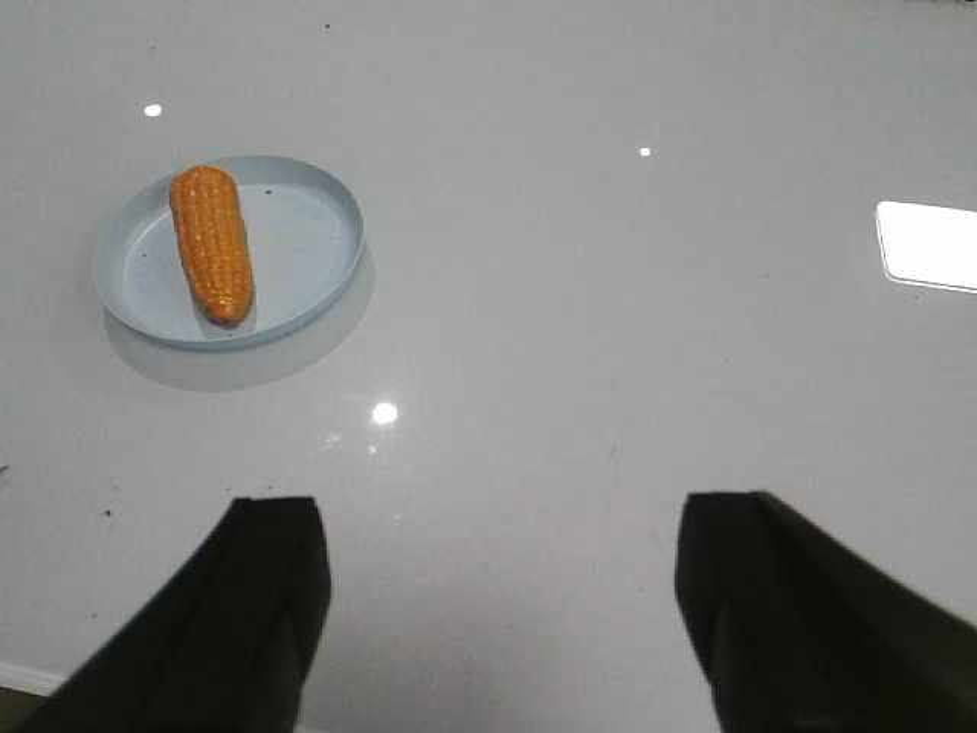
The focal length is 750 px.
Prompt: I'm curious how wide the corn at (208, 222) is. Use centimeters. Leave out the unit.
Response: 4.0

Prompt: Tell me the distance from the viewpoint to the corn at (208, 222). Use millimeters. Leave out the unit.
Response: 502

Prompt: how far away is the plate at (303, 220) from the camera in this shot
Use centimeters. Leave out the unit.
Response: 56.2

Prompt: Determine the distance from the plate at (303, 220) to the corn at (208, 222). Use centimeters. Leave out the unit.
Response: 7.8

